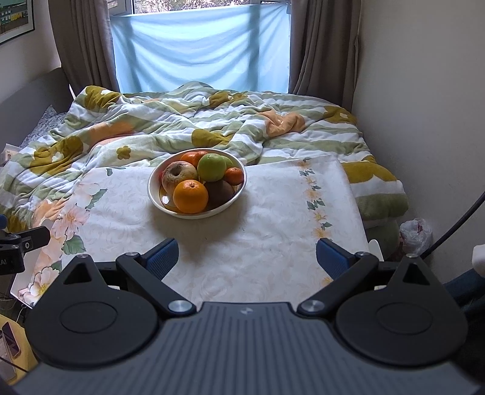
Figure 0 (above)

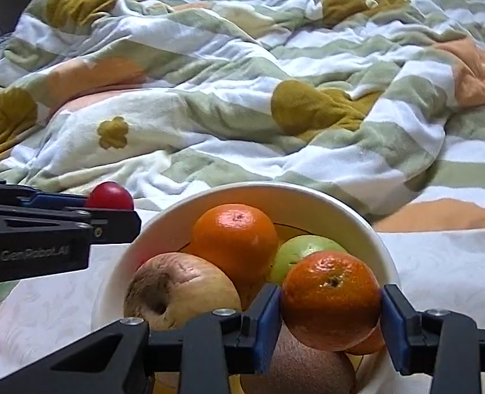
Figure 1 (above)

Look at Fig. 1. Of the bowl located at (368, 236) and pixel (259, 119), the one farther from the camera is pixel (259, 119).
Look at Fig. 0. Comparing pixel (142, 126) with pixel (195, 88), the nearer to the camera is pixel (142, 126).
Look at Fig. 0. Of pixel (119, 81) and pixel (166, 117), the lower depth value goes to pixel (166, 117).
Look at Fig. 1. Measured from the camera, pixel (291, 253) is two hundred thirty-seven millimetres away.
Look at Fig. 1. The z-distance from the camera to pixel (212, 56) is eight hundred thirty-three millimetres.
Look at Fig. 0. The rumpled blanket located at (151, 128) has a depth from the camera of nine hundred fifty-eight millimetres.
